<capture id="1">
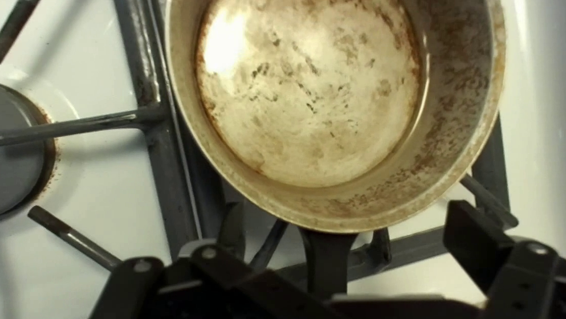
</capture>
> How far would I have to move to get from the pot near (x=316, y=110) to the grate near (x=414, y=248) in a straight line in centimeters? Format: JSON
{"result_cm": 13.6}
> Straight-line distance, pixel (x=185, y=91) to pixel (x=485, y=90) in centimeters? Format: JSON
{"result_cm": 14.0}
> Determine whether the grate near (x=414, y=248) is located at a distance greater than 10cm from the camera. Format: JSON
{"result": true}
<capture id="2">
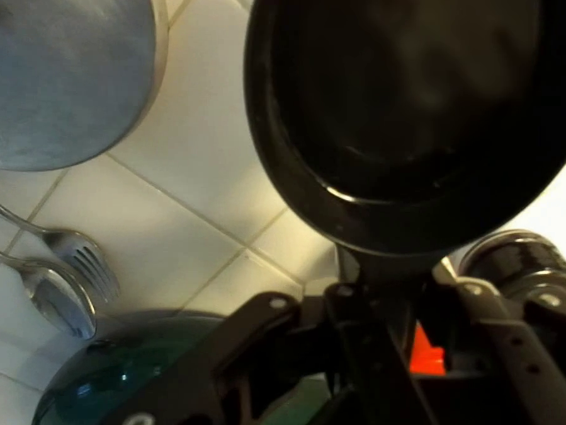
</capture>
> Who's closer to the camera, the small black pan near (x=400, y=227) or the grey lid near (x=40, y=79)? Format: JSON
{"result": "small black pan"}
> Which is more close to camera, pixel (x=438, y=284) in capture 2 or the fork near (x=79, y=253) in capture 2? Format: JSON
{"result": "pixel (x=438, y=284) in capture 2"}
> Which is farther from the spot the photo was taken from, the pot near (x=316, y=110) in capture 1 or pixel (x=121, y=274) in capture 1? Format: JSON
{"result": "pot near (x=316, y=110) in capture 1"}
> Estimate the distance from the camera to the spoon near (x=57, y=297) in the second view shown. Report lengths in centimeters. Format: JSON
{"result_cm": 30.4}
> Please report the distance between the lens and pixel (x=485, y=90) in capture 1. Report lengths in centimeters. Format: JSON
{"result_cm": 18.2}
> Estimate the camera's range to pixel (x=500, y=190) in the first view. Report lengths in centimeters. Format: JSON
{"result_cm": 27.1}
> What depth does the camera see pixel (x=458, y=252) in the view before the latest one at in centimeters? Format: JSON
{"result_cm": 14.9}
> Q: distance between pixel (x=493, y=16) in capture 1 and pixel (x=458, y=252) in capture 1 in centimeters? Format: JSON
{"result_cm": 11.1}
